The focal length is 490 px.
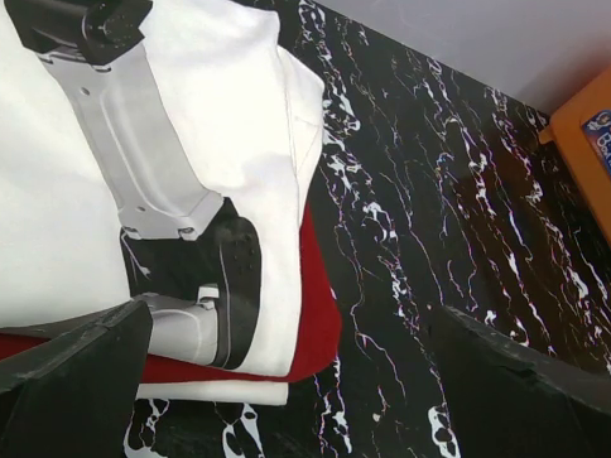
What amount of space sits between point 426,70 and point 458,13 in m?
0.082

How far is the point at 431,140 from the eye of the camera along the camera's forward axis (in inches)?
23.31

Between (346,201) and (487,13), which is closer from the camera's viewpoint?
(346,201)

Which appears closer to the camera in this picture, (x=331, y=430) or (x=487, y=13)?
(x=331, y=430)

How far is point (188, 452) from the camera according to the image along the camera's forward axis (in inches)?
10.12

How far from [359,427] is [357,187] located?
22.3 centimetres

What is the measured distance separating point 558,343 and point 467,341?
455mm

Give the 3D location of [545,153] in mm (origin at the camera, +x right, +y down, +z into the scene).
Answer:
(372, -117, 772)

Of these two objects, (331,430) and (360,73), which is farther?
(360,73)

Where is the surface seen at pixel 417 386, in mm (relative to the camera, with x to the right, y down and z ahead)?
(85, 120, 370)

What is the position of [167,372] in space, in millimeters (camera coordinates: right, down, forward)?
(-57, 60, 199)

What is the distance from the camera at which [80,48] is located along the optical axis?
0.220 metres

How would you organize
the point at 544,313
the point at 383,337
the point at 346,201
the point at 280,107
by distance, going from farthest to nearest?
1. the point at 544,313
2. the point at 346,201
3. the point at 383,337
4. the point at 280,107

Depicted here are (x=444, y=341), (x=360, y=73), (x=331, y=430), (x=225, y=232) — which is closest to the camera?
(x=444, y=341)

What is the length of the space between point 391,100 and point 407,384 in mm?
354

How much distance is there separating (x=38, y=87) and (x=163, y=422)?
175mm

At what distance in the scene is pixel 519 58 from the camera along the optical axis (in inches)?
30.05

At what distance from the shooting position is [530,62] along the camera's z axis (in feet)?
2.533

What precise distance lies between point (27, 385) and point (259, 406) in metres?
0.228

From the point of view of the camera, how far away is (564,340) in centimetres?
51.8

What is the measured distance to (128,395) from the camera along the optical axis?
0.127 metres

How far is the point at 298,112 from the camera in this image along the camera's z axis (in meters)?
0.289

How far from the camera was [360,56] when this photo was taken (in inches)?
24.08
